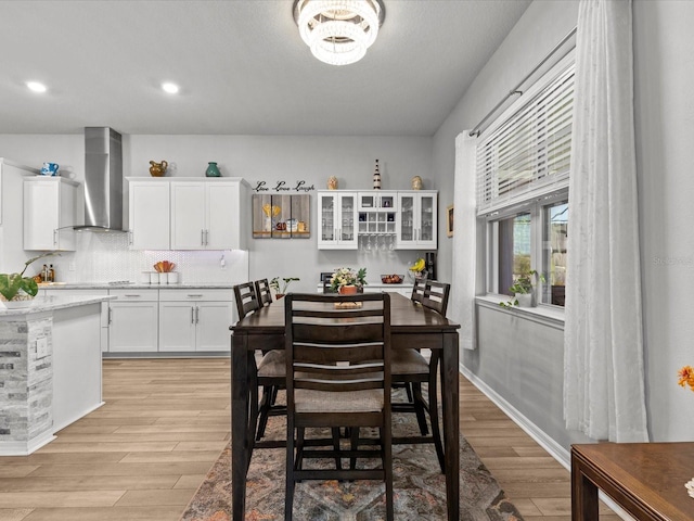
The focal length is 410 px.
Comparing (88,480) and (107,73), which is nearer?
(88,480)

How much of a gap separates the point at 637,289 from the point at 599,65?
969mm

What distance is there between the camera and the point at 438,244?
17.3ft

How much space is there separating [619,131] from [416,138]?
4.09 metres

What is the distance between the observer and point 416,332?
1814mm

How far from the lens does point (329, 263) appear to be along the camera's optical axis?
220 inches

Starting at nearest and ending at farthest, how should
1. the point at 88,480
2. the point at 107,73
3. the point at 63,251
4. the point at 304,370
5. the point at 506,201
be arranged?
the point at 304,370, the point at 88,480, the point at 506,201, the point at 107,73, the point at 63,251

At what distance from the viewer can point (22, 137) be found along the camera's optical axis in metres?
5.41

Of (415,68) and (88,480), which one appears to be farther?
(415,68)

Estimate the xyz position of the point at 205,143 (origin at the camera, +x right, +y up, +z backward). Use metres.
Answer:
(-1.91, 1.57, -5.52)

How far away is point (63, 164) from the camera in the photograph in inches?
213

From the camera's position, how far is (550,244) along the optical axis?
278 centimetres

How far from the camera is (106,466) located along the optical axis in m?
2.31

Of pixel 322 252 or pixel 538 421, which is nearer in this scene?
pixel 538 421

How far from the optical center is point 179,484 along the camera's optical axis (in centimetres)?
211

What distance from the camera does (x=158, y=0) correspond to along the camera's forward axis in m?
2.69

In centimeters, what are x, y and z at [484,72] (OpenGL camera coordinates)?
(120, 165, -359)

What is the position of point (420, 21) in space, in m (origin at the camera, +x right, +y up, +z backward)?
(0.52, 1.71, -2.91)

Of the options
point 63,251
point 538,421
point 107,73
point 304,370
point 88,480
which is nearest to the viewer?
point 304,370

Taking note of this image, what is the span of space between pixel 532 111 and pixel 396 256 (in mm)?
3064

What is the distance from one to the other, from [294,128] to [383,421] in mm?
4331

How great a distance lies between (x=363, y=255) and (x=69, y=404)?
11.9 ft

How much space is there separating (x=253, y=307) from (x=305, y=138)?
363cm
